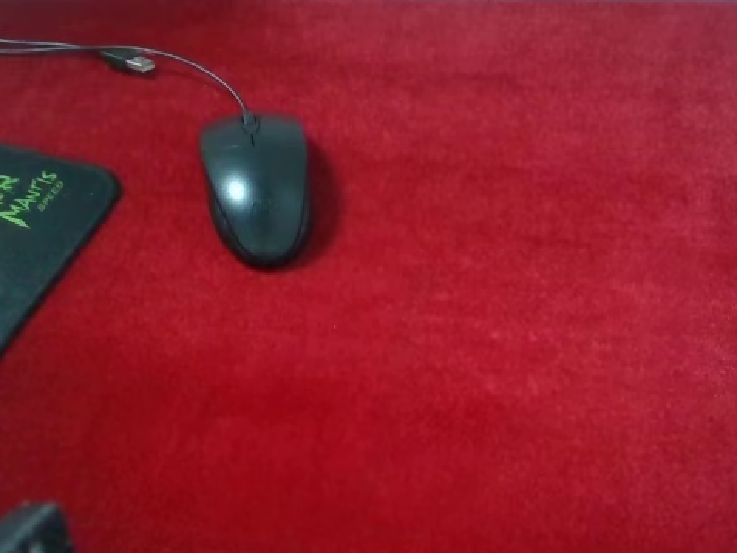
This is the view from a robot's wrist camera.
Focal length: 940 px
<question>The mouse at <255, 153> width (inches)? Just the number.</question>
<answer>2.0</answer>
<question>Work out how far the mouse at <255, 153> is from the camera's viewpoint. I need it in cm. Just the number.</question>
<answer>48.5</answer>
